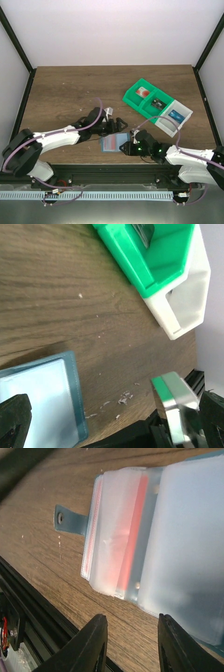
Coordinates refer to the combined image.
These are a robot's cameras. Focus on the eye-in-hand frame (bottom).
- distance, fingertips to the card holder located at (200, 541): 57 mm
